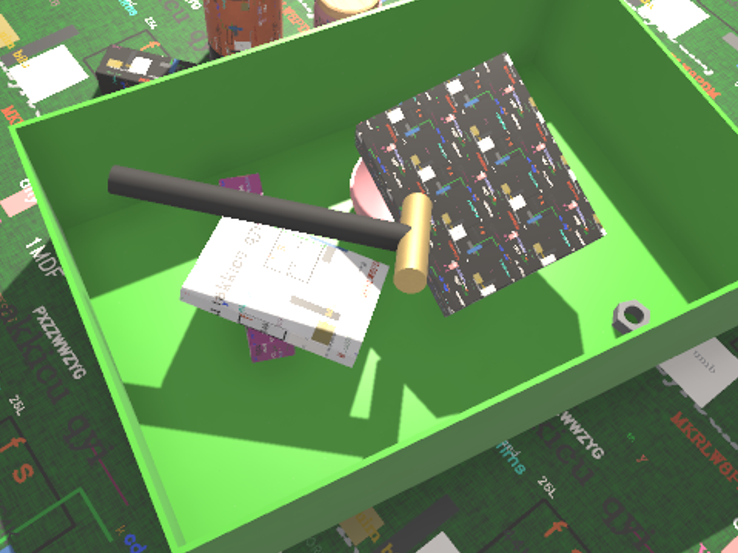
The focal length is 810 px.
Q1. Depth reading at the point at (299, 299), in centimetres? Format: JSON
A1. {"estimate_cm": 75.3}

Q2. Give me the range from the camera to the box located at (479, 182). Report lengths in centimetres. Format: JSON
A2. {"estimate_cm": 75.3}

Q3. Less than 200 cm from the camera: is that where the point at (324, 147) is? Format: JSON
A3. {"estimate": true}

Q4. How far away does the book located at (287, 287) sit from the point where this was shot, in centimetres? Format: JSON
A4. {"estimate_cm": 75.8}

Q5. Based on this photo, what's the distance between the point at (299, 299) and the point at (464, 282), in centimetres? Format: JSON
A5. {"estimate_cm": 15.3}

